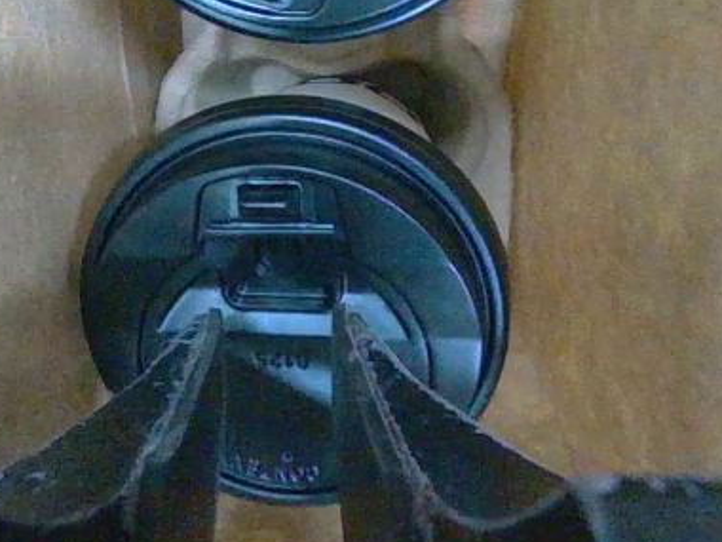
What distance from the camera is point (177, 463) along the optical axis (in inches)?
3.41

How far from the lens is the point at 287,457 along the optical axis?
0.19 m

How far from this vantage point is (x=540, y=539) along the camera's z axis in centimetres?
4.3

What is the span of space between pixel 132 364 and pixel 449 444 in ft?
0.43

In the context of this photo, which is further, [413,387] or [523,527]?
[413,387]

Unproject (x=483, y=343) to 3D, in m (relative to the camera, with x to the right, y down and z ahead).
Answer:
(0.028, 0.016, 0.192)

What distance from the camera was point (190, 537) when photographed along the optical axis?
0.327 feet

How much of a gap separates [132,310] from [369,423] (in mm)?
118

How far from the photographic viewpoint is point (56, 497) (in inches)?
2.73

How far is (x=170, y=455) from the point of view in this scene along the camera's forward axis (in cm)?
8.3

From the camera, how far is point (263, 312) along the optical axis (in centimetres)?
18.5

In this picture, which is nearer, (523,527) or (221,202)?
(523,527)

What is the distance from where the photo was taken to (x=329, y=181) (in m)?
0.18

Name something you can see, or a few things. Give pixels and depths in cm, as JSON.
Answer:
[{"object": "takeout coffee", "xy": [293, 276], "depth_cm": 18.6}]

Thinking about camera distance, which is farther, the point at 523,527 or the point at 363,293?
the point at 363,293

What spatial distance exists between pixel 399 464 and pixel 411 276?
10.7cm

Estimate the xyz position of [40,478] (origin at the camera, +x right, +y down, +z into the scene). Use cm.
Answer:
(-3.0, 1.9, 7.5)
